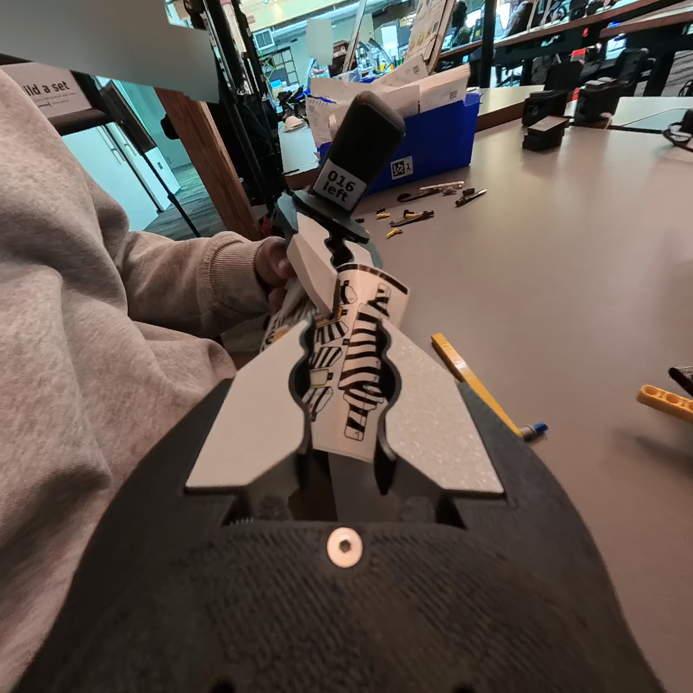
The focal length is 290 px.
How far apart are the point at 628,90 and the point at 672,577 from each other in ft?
9.331

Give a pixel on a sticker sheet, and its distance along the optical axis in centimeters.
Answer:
[360, 360], 13.3 centimeters

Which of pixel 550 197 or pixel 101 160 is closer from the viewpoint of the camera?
pixel 550 197

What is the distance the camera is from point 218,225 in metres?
3.298

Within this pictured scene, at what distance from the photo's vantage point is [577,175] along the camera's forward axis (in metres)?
0.411

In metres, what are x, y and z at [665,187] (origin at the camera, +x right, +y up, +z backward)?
(0.366, 0.183, -0.334)

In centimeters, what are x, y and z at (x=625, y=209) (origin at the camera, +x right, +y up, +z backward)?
(30.7, 15.0, -32.0)

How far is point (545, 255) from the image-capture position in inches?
11.63

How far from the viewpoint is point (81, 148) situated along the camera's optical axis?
337.6 cm

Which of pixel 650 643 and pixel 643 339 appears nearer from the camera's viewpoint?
pixel 650 643

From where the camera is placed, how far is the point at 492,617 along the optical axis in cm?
4.3

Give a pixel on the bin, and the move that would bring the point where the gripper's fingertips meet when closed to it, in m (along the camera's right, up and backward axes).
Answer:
[431,150], offset (0.153, 0.340, -0.373)

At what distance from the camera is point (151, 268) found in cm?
33.6

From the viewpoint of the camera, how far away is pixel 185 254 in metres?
0.332

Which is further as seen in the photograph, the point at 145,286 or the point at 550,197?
the point at 550,197

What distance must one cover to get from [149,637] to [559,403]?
8.46 inches

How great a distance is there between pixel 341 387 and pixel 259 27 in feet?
22.779

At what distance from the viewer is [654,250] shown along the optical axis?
262 mm

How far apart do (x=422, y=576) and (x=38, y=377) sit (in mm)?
170
